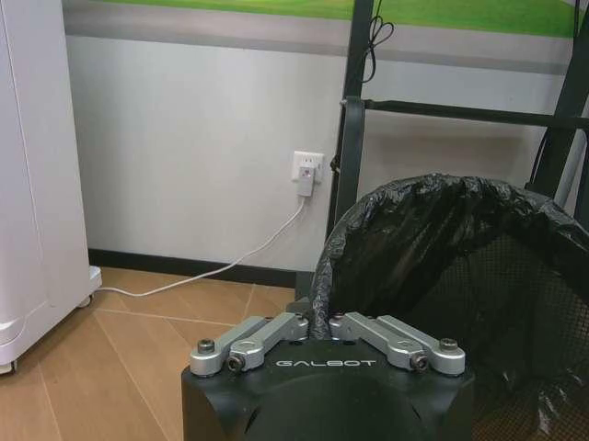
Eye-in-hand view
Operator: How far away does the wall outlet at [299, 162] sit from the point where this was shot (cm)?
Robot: 104.8 centimetres.
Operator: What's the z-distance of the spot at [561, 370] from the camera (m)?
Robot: 0.241 metres.
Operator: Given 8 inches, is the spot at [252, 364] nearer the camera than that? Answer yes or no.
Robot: Yes.
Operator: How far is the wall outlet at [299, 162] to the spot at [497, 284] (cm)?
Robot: 82.7 centimetres.
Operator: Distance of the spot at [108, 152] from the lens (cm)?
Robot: 108.4 centimetres.
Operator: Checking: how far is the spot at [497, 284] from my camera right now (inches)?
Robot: 10.4 inches.
